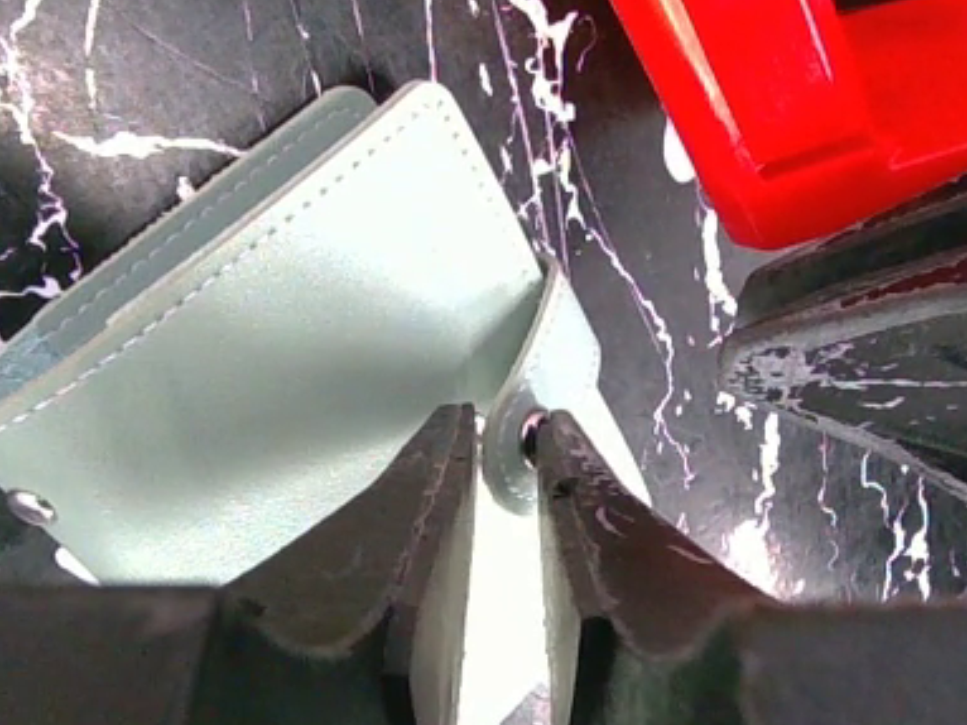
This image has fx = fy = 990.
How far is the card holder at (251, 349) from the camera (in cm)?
14.1
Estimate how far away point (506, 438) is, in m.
0.147
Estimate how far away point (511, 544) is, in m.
0.170
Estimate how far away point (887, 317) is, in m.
0.137
